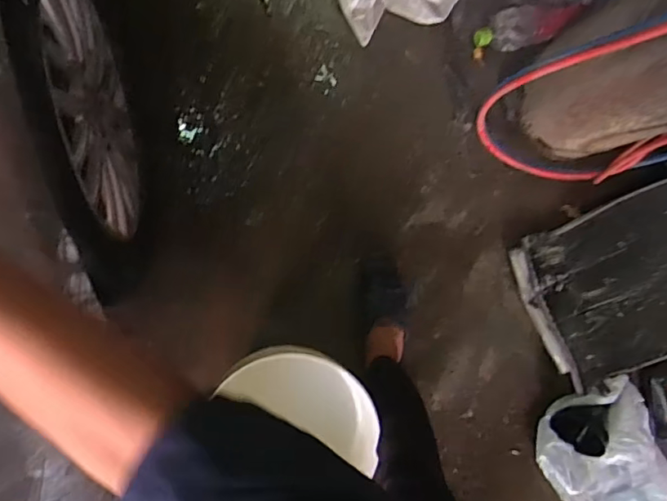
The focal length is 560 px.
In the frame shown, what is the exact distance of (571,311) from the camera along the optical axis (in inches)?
49.57

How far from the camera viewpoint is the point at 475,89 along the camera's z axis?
1.199 m

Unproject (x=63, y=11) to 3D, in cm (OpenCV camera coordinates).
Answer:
(-37.0, -32.1, 79.5)

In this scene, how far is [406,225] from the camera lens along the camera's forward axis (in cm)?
123.9

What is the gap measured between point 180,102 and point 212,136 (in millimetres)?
89

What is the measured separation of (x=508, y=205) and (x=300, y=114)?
1.593 ft

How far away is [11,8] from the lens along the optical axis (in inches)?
25.08

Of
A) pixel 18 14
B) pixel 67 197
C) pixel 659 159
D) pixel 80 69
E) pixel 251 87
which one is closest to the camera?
pixel 18 14

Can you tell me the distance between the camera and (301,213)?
1203 mm

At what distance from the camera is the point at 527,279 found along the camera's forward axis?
1254 millimetres

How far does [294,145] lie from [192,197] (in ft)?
0.787

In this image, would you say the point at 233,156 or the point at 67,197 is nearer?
the point at 67,197

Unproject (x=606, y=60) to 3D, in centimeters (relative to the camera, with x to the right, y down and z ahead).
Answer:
(42.1, -28.7, 91.8)

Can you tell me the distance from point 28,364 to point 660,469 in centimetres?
131.9

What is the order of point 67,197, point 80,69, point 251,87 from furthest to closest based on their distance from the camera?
point 251,87 → point 80,69 → point 67,197

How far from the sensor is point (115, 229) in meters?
0.846

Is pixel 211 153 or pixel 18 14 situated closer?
pixel 18 14

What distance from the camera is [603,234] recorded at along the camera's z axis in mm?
1218

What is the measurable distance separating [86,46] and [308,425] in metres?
0.722

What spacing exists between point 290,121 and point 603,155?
62.5 centimetres

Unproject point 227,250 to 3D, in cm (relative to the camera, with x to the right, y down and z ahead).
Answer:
(-22.8, 0.4, 119.3)

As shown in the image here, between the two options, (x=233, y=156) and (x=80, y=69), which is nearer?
(x=80, y=69)

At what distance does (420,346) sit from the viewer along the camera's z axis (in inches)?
48.84
